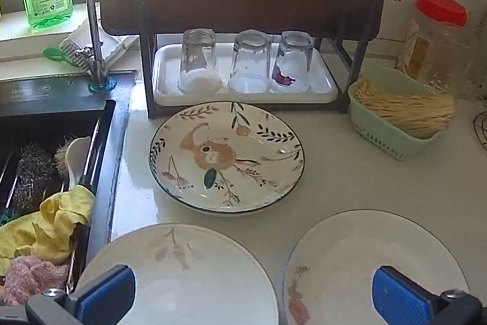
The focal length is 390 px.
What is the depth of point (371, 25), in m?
0.46
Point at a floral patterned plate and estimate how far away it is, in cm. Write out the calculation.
Location: (219, 157)
Endpoints: (149, 158), (304, 158)
Size in the image = 304 - 149 = 155 px
True size: about 18.4 cm
Depth = focal length * true size / size in the image = 390 * 18.4 / 155 = 46.3 cm
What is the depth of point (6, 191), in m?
0.52
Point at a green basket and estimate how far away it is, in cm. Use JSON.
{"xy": [389, 80], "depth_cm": 56.0}
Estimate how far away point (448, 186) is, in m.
0.50
